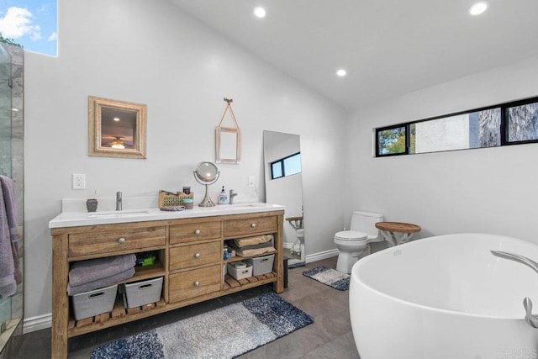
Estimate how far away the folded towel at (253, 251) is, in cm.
245.7
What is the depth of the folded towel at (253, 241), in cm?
242.9
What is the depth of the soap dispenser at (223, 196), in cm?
274.4
